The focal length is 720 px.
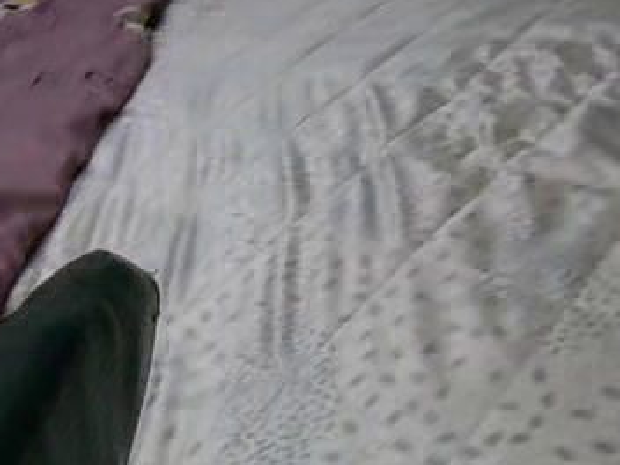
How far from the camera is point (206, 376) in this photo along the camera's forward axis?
0.370 m

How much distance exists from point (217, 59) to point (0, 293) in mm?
375

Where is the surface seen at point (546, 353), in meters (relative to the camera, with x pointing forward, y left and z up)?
(0.319, -0.107, -0.055)

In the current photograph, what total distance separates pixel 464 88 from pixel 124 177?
0.279 meters

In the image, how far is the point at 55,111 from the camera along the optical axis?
0.682 metres

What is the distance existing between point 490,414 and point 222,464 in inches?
4.75

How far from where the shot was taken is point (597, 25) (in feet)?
1.906

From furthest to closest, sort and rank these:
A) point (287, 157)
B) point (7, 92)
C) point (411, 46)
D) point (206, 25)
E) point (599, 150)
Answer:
point (206, 25) → point (7, 92) → point (411, 46) → point (287, 157) → point (599, 150)

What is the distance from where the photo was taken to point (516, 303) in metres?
0.349

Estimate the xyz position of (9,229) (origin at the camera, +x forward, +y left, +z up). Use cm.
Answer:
(51.9, 21.3, 0.1)

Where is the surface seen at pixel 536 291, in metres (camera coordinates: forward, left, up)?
(0.354, -0.113, -0.030)

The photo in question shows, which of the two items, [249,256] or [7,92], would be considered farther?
[7,92]

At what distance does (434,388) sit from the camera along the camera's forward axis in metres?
0.321

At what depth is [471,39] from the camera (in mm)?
625

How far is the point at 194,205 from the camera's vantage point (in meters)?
0.521

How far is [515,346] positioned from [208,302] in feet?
0.591

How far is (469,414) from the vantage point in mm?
304

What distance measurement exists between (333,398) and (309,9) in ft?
1.883

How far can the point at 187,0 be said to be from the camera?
97.2cm

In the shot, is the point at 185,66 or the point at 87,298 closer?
the point at 87,298

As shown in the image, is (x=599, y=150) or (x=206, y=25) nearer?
(x=599, y=150)

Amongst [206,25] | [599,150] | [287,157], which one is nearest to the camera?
[599,150]

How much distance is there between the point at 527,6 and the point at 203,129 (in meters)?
0.312
